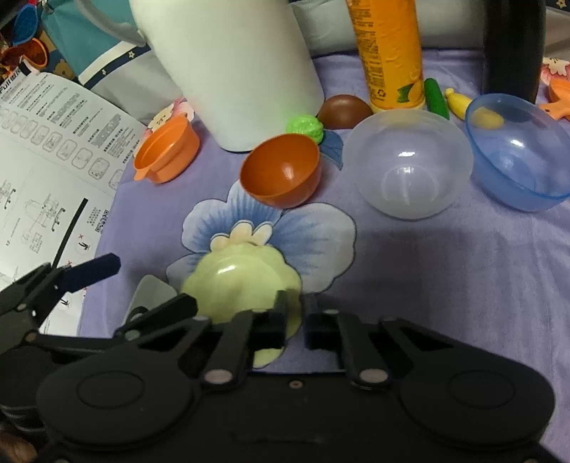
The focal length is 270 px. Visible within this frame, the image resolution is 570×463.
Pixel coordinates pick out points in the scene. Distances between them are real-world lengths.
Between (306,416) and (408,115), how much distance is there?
0.204 m

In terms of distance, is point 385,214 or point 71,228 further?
point 71,228

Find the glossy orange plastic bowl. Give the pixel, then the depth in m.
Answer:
[281, 171], 0.220 m

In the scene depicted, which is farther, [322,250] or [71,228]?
[71,228]

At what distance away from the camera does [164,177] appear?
29.3 centimetres

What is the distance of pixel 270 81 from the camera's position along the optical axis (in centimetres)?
21.3

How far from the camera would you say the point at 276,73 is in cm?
20.9

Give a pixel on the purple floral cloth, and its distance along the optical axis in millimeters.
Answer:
(445, 278), 149 millimeters

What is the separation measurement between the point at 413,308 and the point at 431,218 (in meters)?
0.066

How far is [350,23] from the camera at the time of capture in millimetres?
238

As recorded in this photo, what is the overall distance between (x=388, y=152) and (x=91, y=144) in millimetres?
500

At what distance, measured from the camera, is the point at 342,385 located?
0.176 feet

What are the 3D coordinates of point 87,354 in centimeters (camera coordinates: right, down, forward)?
(-8.9, 5.1, 7.9)

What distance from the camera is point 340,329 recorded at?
0.087 m

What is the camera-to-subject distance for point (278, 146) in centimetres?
21.4

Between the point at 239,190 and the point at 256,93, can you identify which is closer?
the point at 256,93

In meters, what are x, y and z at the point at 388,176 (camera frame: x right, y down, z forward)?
(0.074, -0.047, 0.198)

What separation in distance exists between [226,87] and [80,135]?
37.8 centimetres

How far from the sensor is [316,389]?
0.174ft
